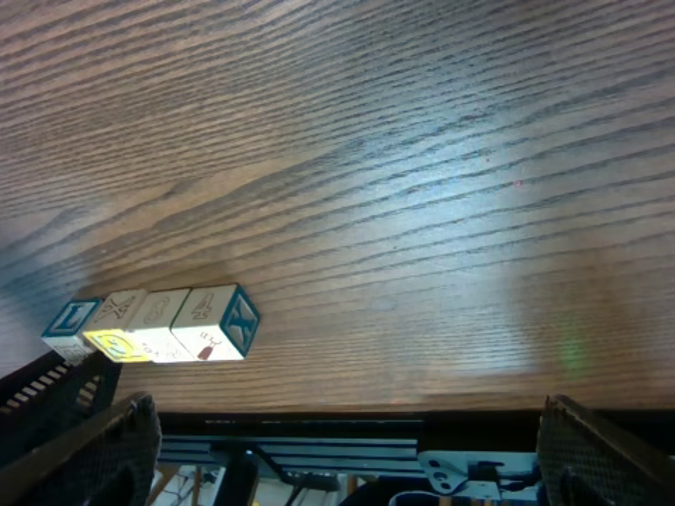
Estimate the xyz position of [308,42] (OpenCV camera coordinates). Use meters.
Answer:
(-0.010, -0.070, 0.152)

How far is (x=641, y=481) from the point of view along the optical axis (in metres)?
0.06

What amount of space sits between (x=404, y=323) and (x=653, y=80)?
0.15 m

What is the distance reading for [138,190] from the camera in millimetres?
216

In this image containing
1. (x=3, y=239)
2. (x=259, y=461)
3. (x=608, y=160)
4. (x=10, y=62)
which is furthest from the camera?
(x=259, y=461)

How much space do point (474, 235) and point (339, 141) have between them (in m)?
0.07

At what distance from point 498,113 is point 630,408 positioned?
0.664 feet

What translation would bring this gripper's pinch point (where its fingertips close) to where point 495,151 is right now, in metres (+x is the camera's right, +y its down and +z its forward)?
(0.056, -0.072, 0.070)

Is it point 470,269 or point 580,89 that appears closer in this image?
point 580,89

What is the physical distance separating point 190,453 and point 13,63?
0.32 meters

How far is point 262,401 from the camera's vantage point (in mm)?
343

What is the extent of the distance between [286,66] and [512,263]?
125 millimetres

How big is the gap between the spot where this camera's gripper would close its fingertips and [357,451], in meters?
0.25

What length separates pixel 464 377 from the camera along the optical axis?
269 millimetres

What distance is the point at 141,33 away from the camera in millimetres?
162

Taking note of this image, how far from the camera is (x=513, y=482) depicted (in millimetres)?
258

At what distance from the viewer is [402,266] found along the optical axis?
0.22 m

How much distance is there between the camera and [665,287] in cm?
19.2

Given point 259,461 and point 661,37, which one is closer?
point 661,37

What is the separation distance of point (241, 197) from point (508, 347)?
0.16m

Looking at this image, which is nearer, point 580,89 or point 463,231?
point 580,89

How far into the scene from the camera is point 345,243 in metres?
0.21

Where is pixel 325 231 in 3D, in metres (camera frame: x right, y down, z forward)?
(-0.005, -0.010, 0.210)

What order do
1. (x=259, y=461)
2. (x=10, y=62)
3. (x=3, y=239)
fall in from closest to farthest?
(x=10, y=62), (x=3, y=239), (x=259, y=461)

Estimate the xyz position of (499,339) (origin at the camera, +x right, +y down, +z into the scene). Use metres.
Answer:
(0.086, 0.046, 0.238)

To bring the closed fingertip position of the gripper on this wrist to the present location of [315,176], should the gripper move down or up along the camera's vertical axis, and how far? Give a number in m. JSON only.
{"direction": "up", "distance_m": 0.066}

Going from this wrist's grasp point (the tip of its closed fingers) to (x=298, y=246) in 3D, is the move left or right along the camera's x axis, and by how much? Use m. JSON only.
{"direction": "left", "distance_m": 0.020}
